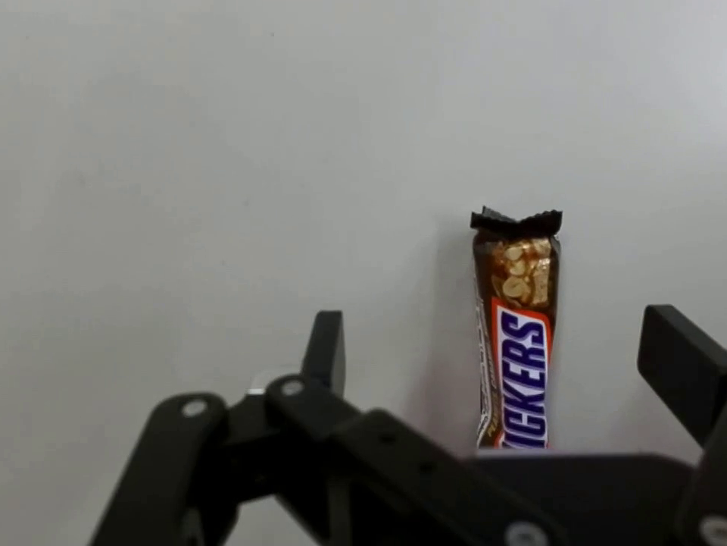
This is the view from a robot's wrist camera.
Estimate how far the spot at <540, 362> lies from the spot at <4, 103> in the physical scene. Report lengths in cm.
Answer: Roughly 22.4 cm.
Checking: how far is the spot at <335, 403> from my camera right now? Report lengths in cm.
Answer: Roughly 10.7 cm.
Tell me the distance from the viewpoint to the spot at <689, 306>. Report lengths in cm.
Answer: Roughly 22.5 cm.
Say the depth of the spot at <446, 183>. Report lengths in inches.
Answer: Roughly 8.5 in.
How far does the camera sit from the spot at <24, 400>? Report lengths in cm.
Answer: Roughly 24.0 cm.
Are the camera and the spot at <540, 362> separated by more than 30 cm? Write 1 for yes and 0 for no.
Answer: 0
